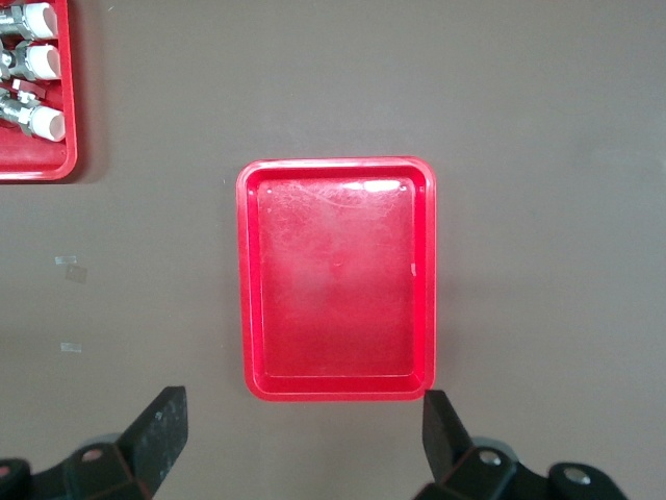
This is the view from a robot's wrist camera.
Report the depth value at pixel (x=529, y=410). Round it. ~0.59 meters
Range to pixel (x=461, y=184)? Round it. ~0.56 meters
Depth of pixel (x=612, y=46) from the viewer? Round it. ~0.53 meters
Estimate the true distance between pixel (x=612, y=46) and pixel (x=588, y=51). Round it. ~0.03 meters
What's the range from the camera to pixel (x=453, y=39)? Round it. ~0.54 meters
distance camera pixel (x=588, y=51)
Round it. ~0.54 meters
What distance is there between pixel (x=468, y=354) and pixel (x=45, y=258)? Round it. ~0.64 meters
